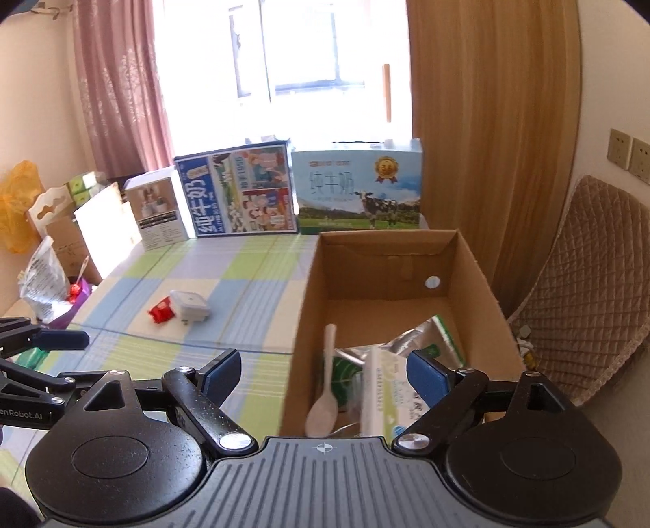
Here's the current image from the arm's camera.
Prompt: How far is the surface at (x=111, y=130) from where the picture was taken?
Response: 144.9 centimeters or so.

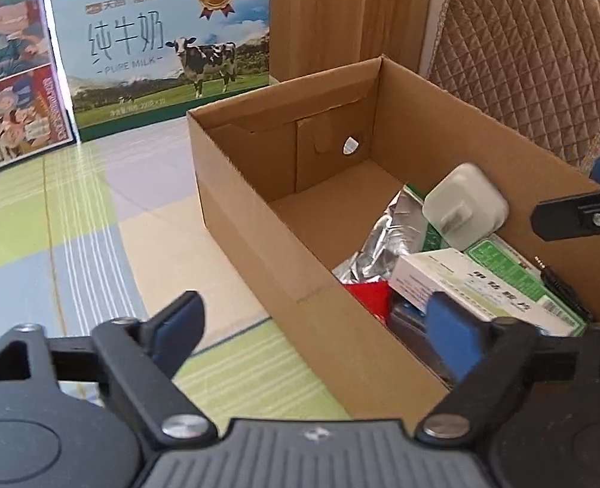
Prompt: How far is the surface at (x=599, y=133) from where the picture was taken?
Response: 60.0 centimeters or so.

